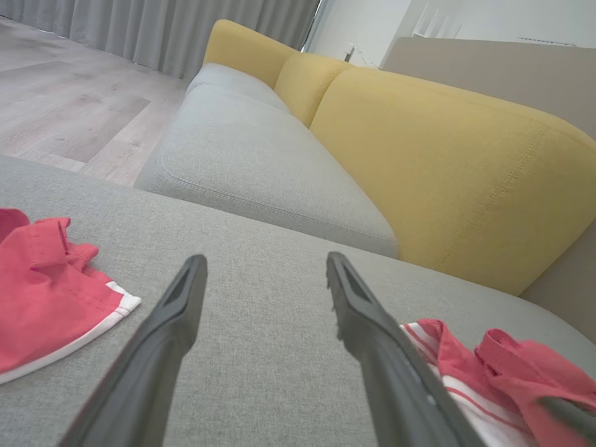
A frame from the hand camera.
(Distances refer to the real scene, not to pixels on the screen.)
(1) Calculate the distance from the spot at (161, 100) to the spot at (531, 308). Reply in plain English.
Solution: Just about 93.1 in.
(2) Estimate, in the real 3D scene, the distance from the spot at (266, 233) to the spot at (497, 265). Reply in plain English.
Solution: Estimated: 22.1 in.
(3) how far apart the spot at (118, 172) and the spot at (17, 154)
Reply in plain English.
Solution: It comes to 12.3 in.
(4) What depth would a depth sensor at the camera report for the spot at (501, 144)? Reply in plain English.
Solution: Maybe 24.5 in.
(5) distance camera the spot at (17, 154)
Reply in plain English.
Solution: Approximately 35.1 in.
